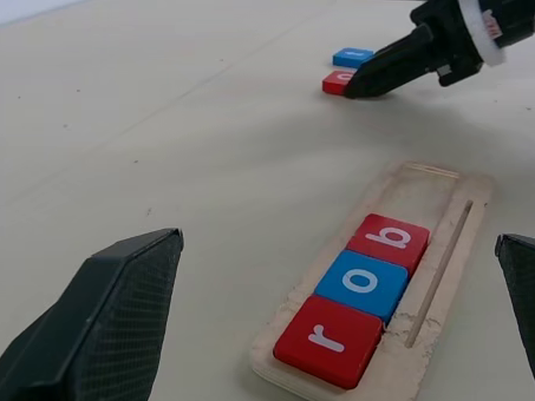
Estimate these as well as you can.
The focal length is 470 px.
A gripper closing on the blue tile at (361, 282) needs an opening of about 3 centimeters.
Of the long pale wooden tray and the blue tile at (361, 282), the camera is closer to the blue tile.
